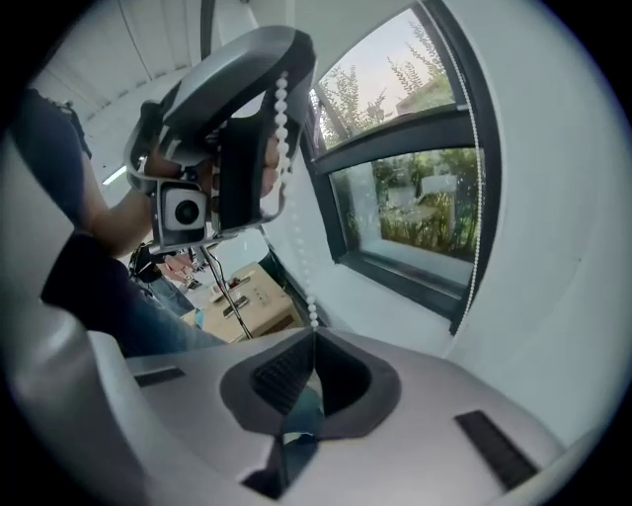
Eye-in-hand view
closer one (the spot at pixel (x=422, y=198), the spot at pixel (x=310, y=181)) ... spot at pixel (x=422, y=198)
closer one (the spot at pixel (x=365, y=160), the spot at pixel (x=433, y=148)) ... spot at pixel (x=433, y=148)
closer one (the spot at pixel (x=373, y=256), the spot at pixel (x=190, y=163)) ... spot at pixel (x=190, y=163)
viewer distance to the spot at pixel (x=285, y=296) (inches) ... 26.7
